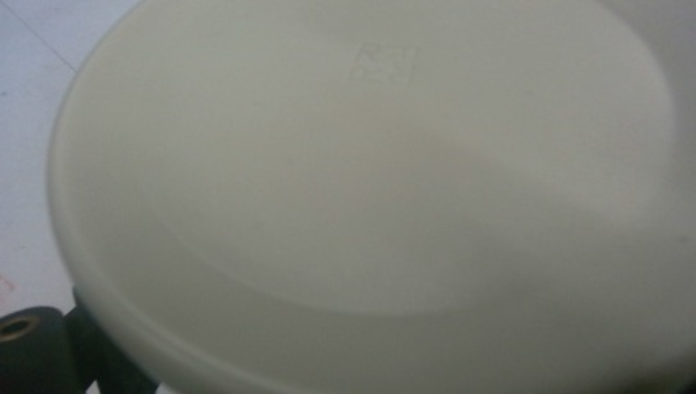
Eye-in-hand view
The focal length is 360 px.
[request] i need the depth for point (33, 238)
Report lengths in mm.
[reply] About 167 millimetres from the camera.
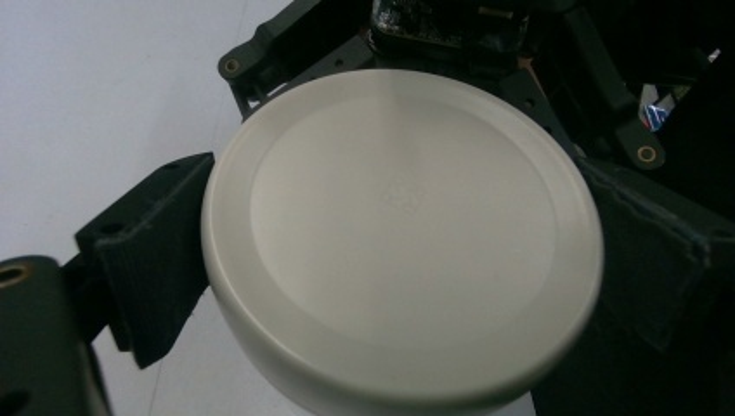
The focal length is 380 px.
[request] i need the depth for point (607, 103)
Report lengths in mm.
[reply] About 110 millimetres from the camera.
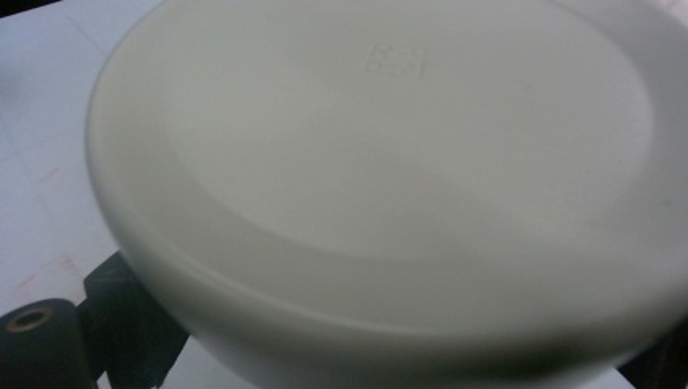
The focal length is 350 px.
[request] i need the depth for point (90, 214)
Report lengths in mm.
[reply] About 206 millimetres from the camera.
